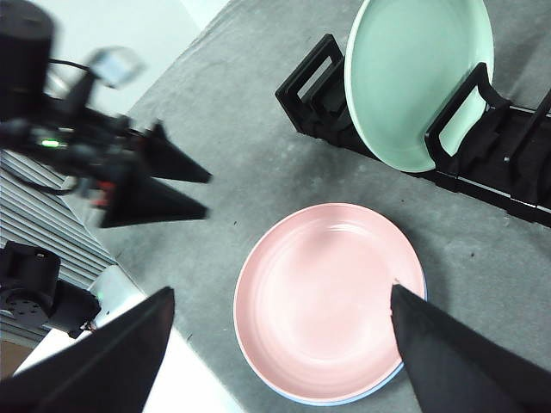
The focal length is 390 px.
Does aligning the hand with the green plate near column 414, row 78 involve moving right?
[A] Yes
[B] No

[A]

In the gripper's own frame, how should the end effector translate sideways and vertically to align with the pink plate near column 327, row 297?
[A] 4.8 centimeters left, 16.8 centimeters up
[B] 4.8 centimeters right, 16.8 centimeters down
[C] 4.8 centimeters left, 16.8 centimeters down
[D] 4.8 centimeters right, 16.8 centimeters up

[B]

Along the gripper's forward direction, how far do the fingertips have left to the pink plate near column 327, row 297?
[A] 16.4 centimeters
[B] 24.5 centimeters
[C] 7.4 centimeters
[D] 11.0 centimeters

[B]

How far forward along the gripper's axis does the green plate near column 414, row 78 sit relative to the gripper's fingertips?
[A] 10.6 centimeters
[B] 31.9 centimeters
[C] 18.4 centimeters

[B]

